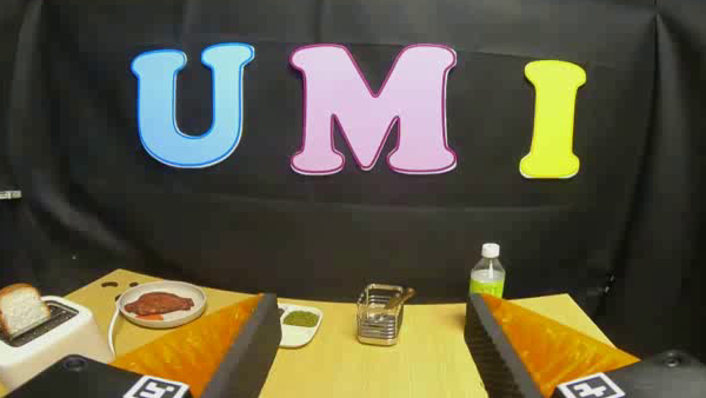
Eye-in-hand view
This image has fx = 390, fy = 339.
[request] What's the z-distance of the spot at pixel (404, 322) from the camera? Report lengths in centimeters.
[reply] around 76.6 cm
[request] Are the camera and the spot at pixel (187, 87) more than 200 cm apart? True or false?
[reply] false
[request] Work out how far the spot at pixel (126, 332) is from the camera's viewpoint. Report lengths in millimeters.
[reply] around 664 mm
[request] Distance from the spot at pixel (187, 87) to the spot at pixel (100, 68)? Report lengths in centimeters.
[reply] around 32.5 cm
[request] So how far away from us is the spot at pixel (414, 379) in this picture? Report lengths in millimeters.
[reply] around 566 mm
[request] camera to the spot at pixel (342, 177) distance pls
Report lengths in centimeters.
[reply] around 85.6 cm
